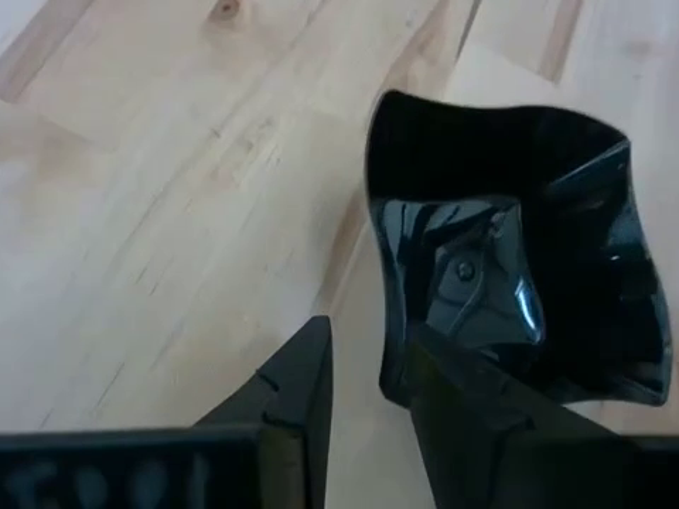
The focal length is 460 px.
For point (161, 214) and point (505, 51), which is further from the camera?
point (505, 51)

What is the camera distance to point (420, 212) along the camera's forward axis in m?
0.13

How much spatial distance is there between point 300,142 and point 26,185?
0.269 feet

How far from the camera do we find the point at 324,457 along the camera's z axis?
8.4 centimetres

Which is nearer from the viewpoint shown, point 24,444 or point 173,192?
point 24,444

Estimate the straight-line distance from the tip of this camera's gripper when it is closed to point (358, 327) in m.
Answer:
0.03

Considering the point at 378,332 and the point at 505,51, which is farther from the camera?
the point at 505,51

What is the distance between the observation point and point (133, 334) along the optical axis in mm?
125

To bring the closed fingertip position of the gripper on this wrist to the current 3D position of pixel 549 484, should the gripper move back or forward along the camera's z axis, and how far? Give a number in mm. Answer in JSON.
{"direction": "back", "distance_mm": 60}

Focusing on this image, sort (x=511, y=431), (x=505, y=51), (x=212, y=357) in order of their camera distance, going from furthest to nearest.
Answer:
(x=505, y=51)
(x=212, y=357)
(x=511, y=431)

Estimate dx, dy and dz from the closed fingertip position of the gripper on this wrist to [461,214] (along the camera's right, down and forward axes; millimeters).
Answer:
(28, -32, 26)

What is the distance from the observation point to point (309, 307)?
0.458 feet

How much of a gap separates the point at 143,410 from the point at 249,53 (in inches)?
4.66

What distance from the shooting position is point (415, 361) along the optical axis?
95mm

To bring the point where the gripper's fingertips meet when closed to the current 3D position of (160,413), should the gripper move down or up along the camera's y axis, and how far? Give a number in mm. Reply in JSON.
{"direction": "down", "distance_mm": 23}

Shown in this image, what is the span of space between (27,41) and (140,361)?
0.10 metres

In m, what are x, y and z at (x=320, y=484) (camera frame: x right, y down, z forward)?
(-0.003, 0.040, 0.079)

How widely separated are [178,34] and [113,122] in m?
0.04

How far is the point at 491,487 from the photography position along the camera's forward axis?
0.06 m

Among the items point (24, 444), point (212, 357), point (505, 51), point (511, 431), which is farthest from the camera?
point (505, 51)

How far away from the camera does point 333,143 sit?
0.16 meters

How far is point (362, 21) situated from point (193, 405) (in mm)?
145

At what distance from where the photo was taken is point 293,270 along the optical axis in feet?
0.46

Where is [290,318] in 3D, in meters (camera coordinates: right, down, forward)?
(-0.015, 0.019, 0.137)

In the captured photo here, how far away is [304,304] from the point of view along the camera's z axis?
0.14 meters

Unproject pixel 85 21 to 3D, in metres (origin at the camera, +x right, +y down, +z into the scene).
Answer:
(-0.081, -0.074, 0.144)

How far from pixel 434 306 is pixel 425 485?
0.181 feet
